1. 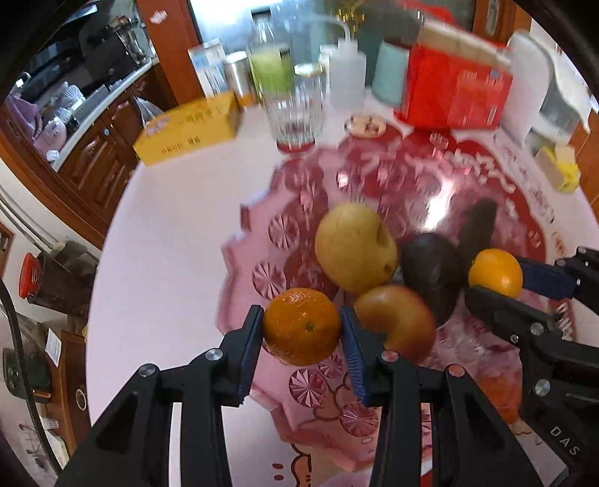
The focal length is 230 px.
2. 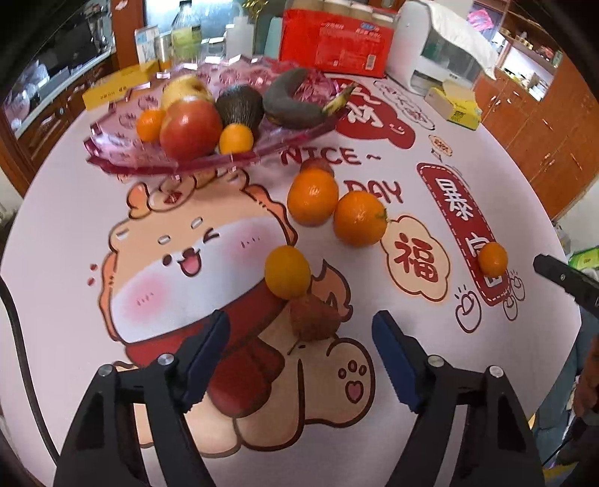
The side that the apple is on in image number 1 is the right.
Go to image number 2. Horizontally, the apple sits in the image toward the left.
